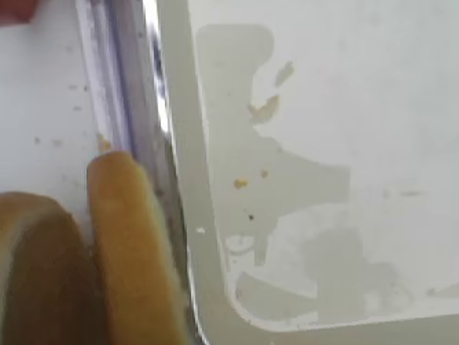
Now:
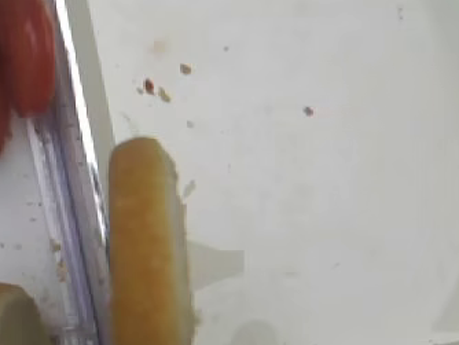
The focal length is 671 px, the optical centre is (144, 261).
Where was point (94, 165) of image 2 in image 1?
[156, 38]
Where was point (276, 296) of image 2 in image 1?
[388, 223]
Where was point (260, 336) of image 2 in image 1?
[360, 272]
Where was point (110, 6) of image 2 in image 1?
out of view
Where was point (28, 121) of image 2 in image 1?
out of view
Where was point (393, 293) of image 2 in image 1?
out of view
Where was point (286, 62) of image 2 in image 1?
out of view
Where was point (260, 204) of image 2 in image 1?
[380, 98]
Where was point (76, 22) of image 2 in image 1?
out of view
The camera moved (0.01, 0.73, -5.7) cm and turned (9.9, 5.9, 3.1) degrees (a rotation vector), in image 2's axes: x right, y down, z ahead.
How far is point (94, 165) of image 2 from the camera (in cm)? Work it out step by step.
Same point in image 1: (156, 38)
Lens distortion: small
With the camera's turn undone = (156, 38) rotated by (-9.9, -5.9, -3.1) degrees = (79, 162)
Parallax in x = 79 - 94 = -15 px
Pixels from centre = 79 - 144 = -65 px
Depth = (focal length * move right - pixels from centre * move ahead) / parallax = (671 * 0.01 - (-65) * (-5.7)) / (-15) = (6.71 - 370.5) / (-15) = -363.79 / (-15) = 24.3 cm
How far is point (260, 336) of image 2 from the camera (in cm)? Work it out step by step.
Same point in image 1: (360, 272)
Lens distortion: small
With the camera's turn undone = (360, 272) rotated by (-9.9, -5.9, -3.1) degrees = (292, 378)
Parallax in y = 378 - 336 = 42 px
Pixels from centre = 378 - 261 = 117 px
Depth = (focal length * move down - pixels from centre * move ahead) / parallax = (671 * 0.73 - 117 * (-5.7)) / 42 = (489.83 - (-666.9)) / 42 = 1156.73 / 42 = 27.5 cm
